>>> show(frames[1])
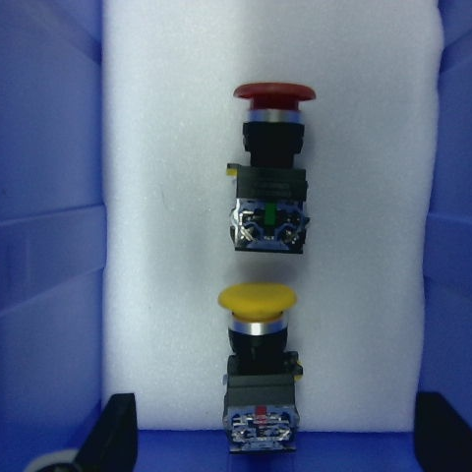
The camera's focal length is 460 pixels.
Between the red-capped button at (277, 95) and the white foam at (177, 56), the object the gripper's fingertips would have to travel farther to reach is the white foam.
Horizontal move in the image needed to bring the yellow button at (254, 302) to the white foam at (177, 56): left.
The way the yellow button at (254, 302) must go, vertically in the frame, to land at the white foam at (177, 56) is up.
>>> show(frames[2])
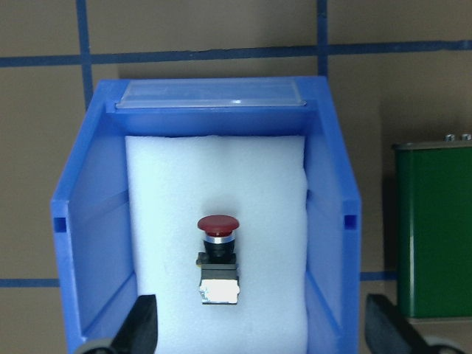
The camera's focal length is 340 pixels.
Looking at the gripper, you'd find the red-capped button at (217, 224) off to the left in this shot.
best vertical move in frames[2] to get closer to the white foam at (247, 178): up
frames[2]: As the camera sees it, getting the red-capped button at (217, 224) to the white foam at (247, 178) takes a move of 28 mm right, 41 mm up and 29 mm forward.
